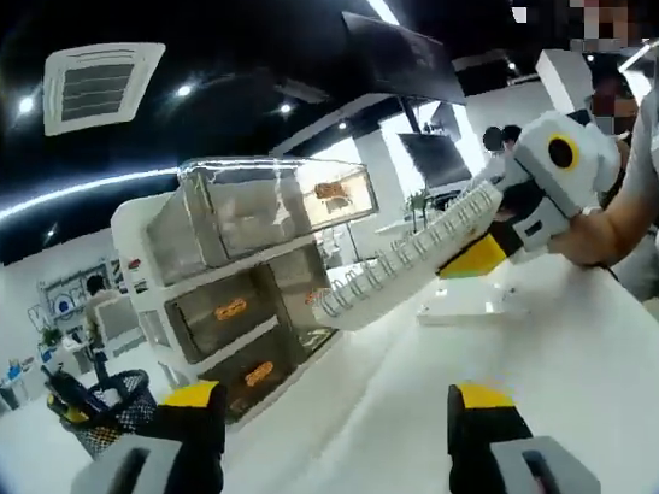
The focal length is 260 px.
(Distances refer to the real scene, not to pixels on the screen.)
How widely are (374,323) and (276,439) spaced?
0.545 ft

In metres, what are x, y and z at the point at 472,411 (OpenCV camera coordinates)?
(0.053, 0.060, 0.068)

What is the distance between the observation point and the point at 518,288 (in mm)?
217

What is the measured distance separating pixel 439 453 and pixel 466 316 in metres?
0.148

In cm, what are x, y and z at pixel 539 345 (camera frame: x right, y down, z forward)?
(16.7, 7.5, 13.9)

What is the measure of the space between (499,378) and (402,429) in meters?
0.078

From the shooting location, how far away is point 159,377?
31.0 cm

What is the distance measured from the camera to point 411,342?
220 mm

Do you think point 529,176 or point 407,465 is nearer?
point 407,465

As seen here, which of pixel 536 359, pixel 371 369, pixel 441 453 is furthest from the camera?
pixel 371 369

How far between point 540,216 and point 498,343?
10.9 cm

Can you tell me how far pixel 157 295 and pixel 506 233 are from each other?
28.7cm

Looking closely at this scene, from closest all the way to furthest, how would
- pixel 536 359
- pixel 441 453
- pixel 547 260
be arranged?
1. pixel 441 453
2. pixel 536 359
3. pixel 547 260

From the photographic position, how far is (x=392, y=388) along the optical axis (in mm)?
173

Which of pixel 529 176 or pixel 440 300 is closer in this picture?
pixel 529 176

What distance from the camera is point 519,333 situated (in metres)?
0.163

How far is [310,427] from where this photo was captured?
16.2cm

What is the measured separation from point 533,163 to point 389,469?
0.219 meters

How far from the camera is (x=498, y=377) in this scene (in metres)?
0.135

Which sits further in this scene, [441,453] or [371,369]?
[371,369]

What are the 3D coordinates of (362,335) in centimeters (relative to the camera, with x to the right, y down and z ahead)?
(3.5, 9.6, 26.2)

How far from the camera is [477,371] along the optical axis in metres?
0.150

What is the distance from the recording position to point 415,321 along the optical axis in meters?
0.251
